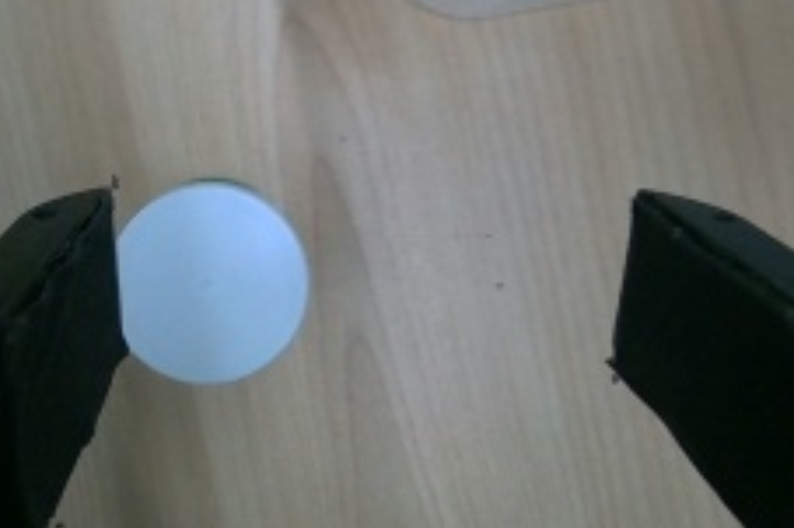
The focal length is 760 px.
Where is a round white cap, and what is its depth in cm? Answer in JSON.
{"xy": [208, 284], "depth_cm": 15.2}
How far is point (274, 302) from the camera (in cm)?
15.3
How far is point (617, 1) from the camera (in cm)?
21.1
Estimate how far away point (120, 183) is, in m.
0.202
